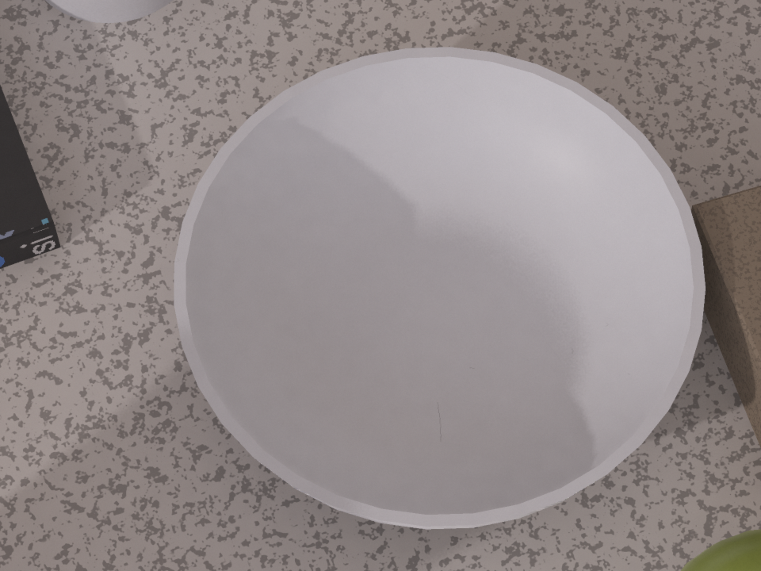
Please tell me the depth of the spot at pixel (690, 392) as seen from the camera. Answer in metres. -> 0.651 m
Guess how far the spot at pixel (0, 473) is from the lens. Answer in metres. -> 0.643 m
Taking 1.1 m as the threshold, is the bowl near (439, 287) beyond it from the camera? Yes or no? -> No
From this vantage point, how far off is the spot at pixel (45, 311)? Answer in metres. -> 0.663 m
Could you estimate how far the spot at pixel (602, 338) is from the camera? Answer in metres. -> 0.650 m
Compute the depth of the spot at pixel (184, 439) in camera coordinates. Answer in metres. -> 0.646 m
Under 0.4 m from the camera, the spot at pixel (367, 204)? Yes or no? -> No
